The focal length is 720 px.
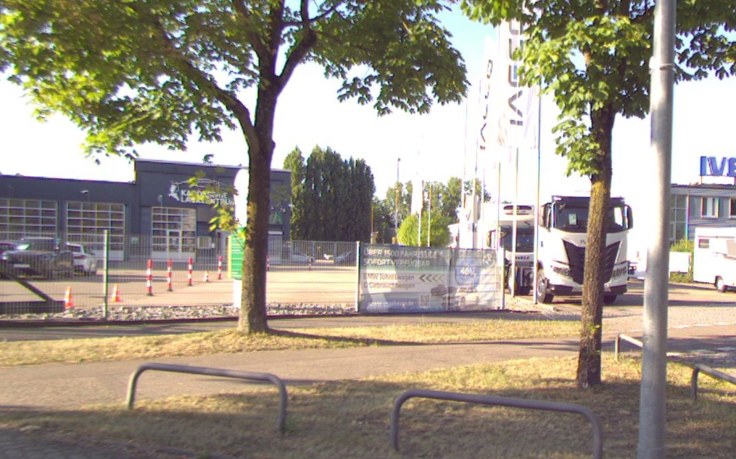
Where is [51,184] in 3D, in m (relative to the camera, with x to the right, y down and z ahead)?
(-24.10, -3.20, 59.23)

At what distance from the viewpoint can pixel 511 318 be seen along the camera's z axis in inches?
595

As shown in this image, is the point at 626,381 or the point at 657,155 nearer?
the point at 657,155

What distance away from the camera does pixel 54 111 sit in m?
11.0

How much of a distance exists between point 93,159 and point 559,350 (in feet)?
22.8

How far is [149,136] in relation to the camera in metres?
11.6

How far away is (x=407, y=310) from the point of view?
16192 mm

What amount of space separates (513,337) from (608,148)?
529cm

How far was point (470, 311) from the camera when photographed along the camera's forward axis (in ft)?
55.0

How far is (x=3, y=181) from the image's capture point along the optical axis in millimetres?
58160

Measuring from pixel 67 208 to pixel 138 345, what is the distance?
5372 centimetres

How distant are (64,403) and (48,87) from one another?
184 inches

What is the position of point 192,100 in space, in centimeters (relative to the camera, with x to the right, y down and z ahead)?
(-245, -175, 1076)

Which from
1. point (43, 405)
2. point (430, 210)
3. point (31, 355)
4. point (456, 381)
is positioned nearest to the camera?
point (43, 405)

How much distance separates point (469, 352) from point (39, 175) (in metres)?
56.1

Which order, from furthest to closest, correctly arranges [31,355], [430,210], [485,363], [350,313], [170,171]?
1. [170,171]
2. [430,210]
3. [350,313]
4. [31,355]
5. [485,363]

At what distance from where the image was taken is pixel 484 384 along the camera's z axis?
24.8ft

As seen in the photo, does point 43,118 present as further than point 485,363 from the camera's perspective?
Yes

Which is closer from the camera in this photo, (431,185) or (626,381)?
(626,381)

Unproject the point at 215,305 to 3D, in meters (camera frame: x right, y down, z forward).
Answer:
(-3.20, 1.59, 15.91)

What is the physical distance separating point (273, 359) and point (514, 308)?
32.8 feet

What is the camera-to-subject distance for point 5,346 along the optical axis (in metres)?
9.84

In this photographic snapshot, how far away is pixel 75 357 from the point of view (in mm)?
9167
